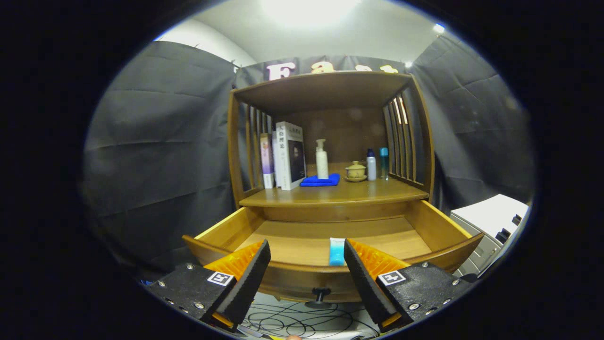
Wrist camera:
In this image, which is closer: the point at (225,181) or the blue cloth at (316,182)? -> the blue cloth at (316,182)
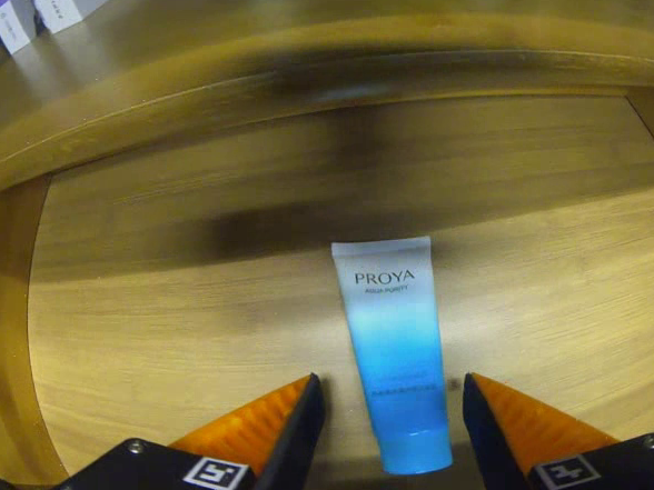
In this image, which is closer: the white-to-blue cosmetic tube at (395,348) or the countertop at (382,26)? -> the countertop
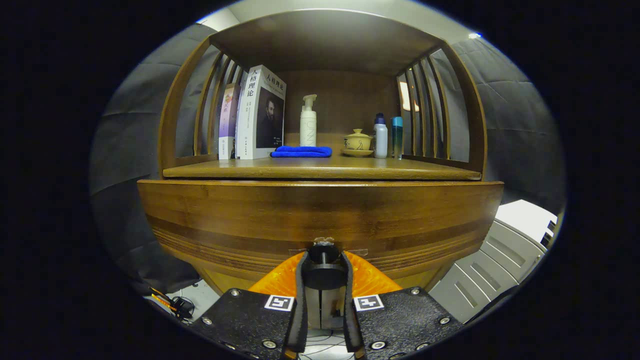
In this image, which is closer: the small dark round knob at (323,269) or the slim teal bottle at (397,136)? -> the small dark round knob
